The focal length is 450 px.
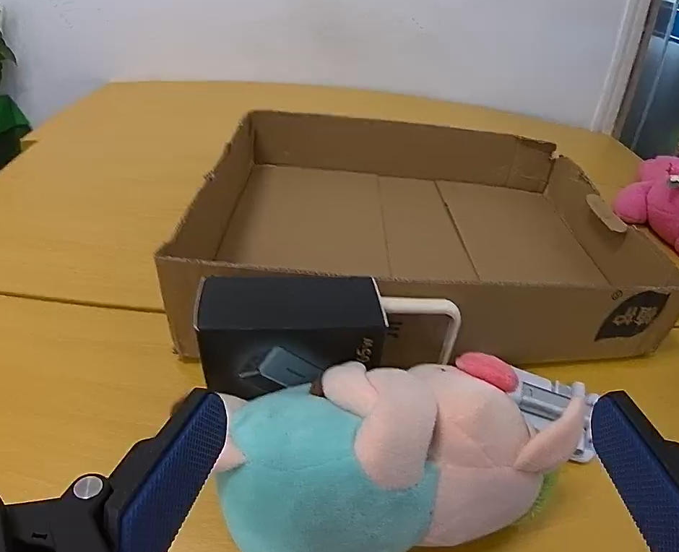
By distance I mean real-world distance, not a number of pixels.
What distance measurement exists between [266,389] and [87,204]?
44.3cm

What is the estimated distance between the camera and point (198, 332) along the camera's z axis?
24.6 centimetres

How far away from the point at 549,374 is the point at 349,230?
280 mm

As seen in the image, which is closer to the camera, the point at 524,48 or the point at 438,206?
the point at 438,206

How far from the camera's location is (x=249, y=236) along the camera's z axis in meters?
0.504

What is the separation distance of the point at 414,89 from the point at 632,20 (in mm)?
706

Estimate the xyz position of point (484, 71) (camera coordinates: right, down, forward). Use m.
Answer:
(0.363, -0.531, 1.029)

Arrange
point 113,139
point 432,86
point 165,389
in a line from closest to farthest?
point 165,389 → point 113,139 → point 432,86

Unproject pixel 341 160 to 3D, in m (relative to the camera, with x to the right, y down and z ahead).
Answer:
(0.000, -0.172, 0.652)

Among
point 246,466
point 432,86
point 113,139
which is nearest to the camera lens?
point 246,466

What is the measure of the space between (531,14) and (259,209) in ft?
3.003

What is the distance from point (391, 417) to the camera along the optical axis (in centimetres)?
19.6

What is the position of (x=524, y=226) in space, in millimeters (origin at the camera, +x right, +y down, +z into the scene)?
(252, -67, 575)

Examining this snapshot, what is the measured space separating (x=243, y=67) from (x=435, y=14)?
488 millimetres

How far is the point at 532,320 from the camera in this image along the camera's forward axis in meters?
0.344

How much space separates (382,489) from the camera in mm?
189

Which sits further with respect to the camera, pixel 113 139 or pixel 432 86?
pixel 432 86

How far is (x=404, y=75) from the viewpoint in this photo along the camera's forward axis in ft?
3.380

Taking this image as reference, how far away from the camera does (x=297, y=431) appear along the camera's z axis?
7.81 inches

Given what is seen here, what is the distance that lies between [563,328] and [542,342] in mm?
22

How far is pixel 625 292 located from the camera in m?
0.332

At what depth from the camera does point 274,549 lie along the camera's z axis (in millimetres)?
183
